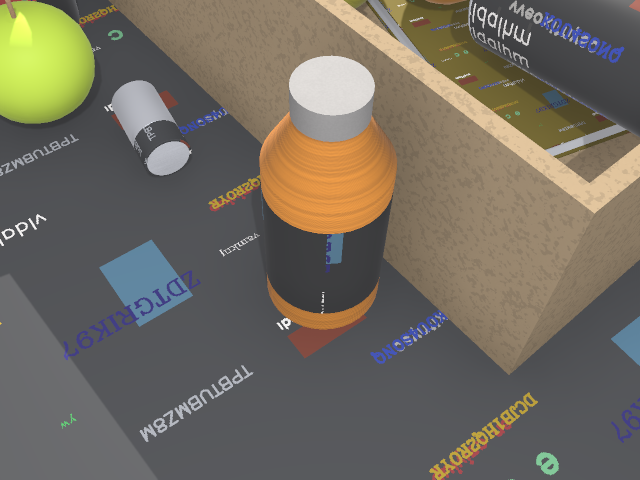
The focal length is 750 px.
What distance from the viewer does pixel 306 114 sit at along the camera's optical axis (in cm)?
25.5

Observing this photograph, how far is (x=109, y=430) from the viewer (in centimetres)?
31.8

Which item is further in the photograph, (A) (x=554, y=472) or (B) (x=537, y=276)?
(A) (x=554, y=472)

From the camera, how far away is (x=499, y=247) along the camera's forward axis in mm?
290

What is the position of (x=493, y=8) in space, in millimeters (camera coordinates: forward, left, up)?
(393, -91, 122)

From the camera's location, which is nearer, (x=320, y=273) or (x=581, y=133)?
(x=320, y=273)

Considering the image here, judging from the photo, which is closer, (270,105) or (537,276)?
(537,276)

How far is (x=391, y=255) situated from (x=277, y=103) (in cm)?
9.5

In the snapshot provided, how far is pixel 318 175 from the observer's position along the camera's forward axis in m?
0.270

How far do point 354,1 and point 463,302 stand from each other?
209mm

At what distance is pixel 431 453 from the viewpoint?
1.035ft

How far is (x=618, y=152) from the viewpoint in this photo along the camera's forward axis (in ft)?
1.358

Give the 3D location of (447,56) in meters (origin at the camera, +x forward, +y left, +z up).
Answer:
(0.437, -0.075, 0.107)

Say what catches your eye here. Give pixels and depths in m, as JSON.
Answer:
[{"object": "bottle", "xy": [326, 196], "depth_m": 0.273}]

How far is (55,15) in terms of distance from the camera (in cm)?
39.0

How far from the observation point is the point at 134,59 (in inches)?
17.85

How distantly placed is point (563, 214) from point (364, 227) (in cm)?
7.6

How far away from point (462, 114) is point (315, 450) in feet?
0.498
